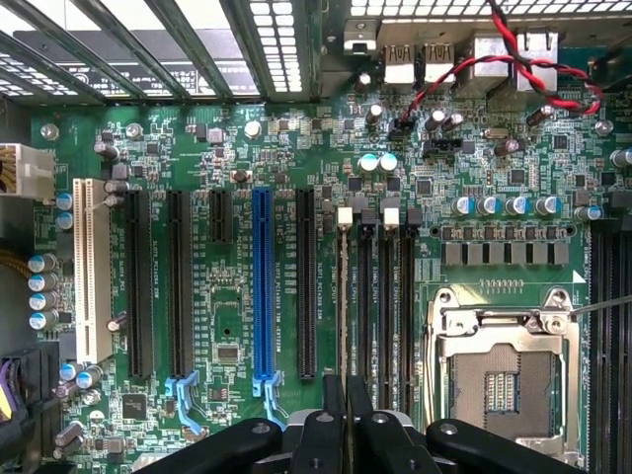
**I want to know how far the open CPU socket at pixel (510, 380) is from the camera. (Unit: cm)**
around 19.0 cm

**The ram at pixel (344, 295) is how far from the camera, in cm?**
around 18.8 cm

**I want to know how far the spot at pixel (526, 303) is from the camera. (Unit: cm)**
around 19.1 cm

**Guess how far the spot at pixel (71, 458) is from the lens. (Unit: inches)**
around 7.6 in

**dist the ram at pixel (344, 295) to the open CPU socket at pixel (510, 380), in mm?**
around 93 mm

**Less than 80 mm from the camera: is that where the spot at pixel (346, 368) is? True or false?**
false

